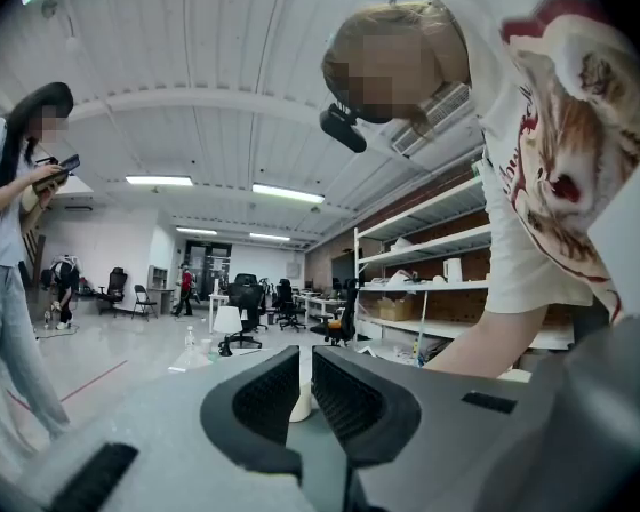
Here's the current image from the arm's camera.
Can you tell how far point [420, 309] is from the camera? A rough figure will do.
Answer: 228 cm.
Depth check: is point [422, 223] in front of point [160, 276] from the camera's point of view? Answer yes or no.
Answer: Yes.
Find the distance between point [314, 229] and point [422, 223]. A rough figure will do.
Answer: 386 cm.
